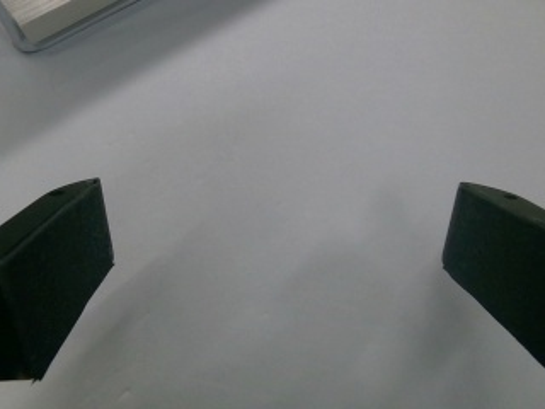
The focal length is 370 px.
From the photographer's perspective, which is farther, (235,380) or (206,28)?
(206,28)

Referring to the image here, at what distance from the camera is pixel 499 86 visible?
0.155 m

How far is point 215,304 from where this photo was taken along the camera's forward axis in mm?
112

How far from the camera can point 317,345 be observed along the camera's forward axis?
0.352 ft

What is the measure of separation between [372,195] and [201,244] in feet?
0.199

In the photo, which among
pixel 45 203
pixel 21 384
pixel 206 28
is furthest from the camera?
pixel 206 28

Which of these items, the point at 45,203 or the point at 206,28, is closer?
the point at 45,203

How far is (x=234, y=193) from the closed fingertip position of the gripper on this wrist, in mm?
25

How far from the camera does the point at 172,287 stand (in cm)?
11.4

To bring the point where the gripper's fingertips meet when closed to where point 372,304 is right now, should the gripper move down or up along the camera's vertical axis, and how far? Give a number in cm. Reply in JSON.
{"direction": "down", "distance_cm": 2.8}

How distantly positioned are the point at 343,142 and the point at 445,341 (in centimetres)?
7.4

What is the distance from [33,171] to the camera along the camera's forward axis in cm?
13.1

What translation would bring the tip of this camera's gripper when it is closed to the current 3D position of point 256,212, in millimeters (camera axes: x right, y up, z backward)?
(-9, -1, -14)

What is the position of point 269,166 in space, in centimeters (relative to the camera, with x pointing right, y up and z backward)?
(-0.1, 1.4, -13.4)

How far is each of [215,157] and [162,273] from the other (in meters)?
0.046

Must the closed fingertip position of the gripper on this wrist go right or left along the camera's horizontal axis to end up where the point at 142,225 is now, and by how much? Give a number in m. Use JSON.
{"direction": "left", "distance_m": 0.048}

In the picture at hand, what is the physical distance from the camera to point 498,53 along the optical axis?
16.4 centimetres

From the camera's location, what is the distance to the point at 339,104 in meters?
0.148

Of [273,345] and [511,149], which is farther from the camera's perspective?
[511,149]

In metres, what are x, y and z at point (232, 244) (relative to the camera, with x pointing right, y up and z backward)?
(-0.013, -0.013, -0.121)

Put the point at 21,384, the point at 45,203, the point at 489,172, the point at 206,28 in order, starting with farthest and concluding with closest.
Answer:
the point at 206,28 > the point at 489,172 > the point at 21,384 > the point at 45,203

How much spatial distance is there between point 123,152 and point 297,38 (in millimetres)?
91

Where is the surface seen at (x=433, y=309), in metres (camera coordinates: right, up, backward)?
(0.048, -0.031, -0.113)

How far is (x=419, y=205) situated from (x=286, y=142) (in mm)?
52

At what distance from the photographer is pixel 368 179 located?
0.436ft

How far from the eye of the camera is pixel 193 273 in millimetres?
116
